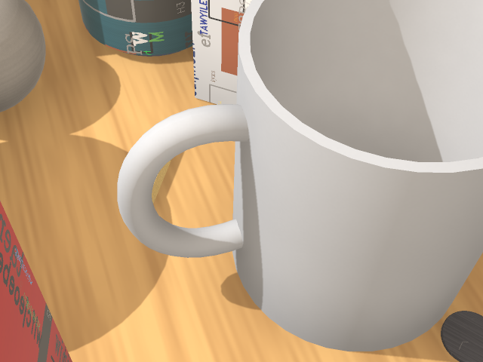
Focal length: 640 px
How far back from the lens is the spot at pixel (x=333, y=196)? Tell me briefly. Answer: The depth is 155 millimeters.
Guess how far the mug at (x=325, y=199) is from the lens. Tell me briefly. Answer: About 158 millimeters from the camera.
Please report the distance between the lens and the spot at pixel (x=31, y=351). Tell me briefly. Answer: Close to 161 millimeters.
Need depth of the spot at pixel (x=478, y=267) from the camera. Tell me briefly. Answer: 238 millimeters or so.
Guess how far the spot at pixel (x=257, y=335) is from the lens. Tell me briefly. Answer: 219 millimeters, roughly.
